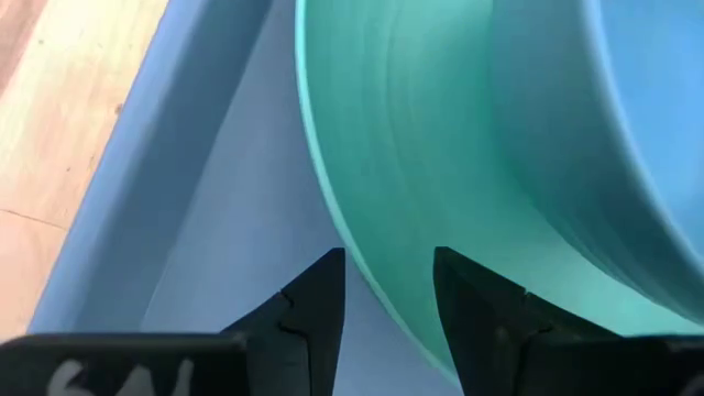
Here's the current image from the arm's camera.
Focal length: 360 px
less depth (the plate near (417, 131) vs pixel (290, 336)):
pixel (290, 336)
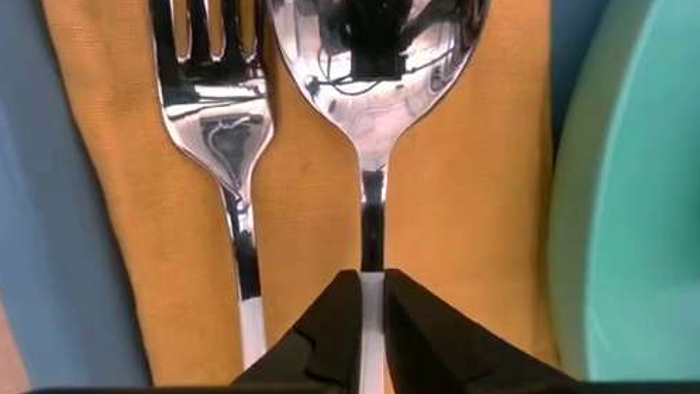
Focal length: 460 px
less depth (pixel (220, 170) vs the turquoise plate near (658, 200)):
pixel (220, 170)
